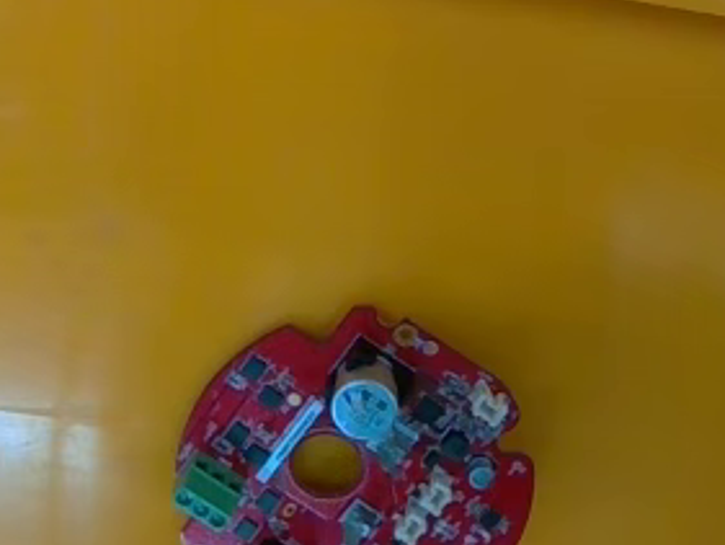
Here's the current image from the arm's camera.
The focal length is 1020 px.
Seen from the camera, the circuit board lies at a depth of 26 cm.
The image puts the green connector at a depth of 26 cm.
